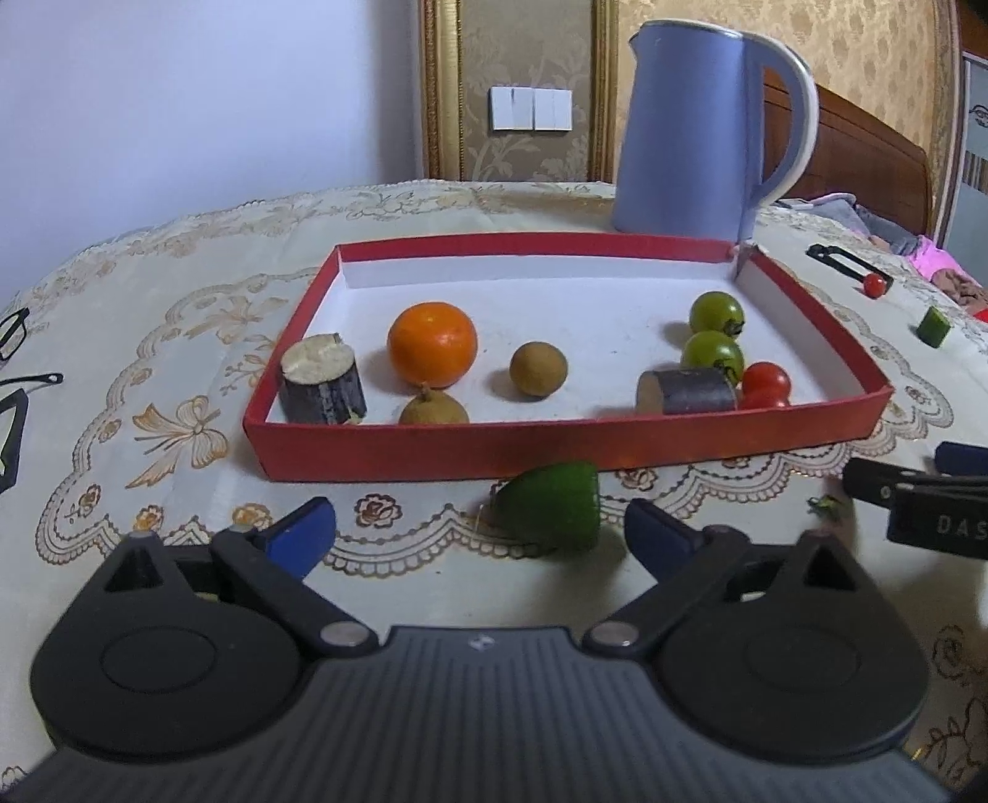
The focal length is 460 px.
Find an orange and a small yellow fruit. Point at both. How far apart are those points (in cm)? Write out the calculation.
Orange: pixel (433, 338), depth ≈ 20.5 cm
Small yellow fruit: pixel (540, 369), depth ≈ 20.6 cm
Difference in the image plane ≈ 5.0 cm
Depth difference = 20.6 - 20.5 = 0.1 cm
Straight-line distance = √(difference in the image plane² + depth difference²) = √(5.0² + 0.1²) = 5.0 cm
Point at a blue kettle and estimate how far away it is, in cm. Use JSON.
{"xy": [691, 165], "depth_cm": 34.4}
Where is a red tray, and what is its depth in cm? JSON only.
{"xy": [612, 299], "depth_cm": 29.5}
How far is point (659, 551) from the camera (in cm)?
11.0
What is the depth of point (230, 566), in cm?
7.6
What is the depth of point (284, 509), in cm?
16.6
